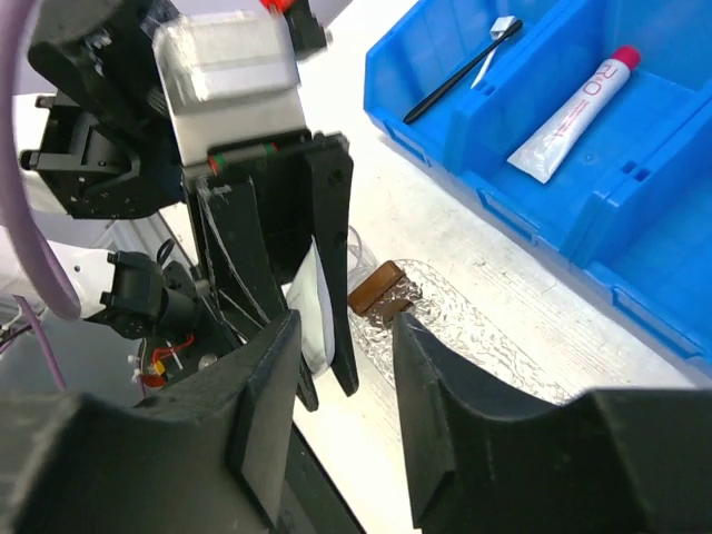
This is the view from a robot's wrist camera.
How far should the end effector advance along its axis to be level with the silvery-white toothpaste tube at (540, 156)?
11.6 inches
